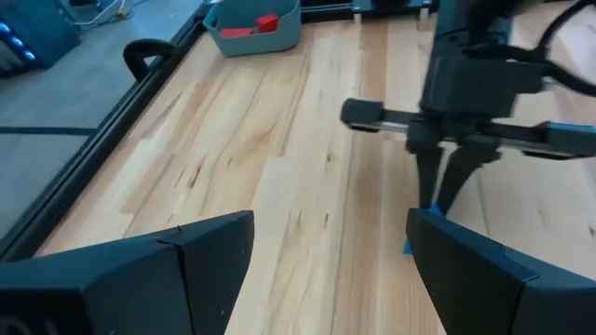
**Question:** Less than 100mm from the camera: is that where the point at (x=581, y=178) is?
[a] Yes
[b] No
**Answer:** [b]

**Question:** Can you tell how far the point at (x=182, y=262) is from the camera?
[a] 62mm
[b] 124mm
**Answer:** [a]

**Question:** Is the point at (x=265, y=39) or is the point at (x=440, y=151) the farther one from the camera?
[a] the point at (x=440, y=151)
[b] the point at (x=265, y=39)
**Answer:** [b]

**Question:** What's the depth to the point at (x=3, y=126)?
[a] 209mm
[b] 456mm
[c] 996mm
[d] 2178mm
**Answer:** [d]

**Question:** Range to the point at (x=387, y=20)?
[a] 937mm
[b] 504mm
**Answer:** [b]

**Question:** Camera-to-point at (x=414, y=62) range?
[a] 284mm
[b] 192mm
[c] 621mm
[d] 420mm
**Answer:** [d]

